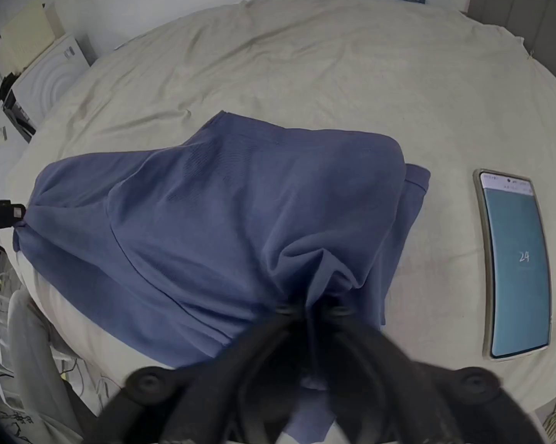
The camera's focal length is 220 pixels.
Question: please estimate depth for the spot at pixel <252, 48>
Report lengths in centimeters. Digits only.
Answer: 28.3

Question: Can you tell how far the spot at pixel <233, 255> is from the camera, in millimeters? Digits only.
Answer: 144

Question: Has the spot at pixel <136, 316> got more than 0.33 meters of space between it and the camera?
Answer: No

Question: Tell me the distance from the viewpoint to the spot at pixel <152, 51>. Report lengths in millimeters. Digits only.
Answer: 437

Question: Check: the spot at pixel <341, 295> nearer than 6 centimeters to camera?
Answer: No

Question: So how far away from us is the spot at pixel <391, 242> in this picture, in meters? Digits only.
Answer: 0.133

